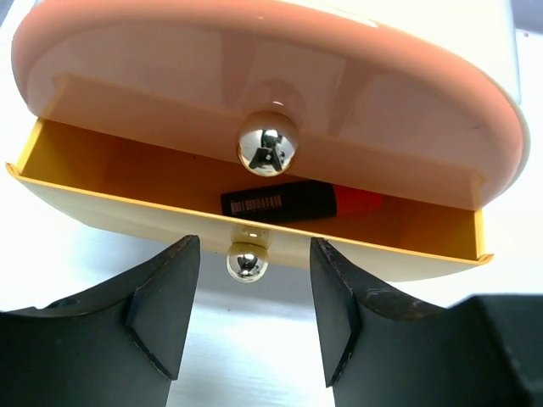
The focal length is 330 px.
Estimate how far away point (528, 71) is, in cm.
42.2
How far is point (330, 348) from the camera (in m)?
0.098
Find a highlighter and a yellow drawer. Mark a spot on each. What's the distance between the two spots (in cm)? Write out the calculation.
Highlighter: at (311, 199), depth ≈ 21.5 cm
Yellow drawer: at (123, 186), depth ≈ 21.8 cm
Difference across the image ≈ 12.3 cm
Depth difference = 21.8 − 21.5 = 0.3 cm
Total distance = √(difference across the image² + depth difference²) = √(12.3² + 0.3²) = 12.3 cm
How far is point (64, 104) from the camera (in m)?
0.132
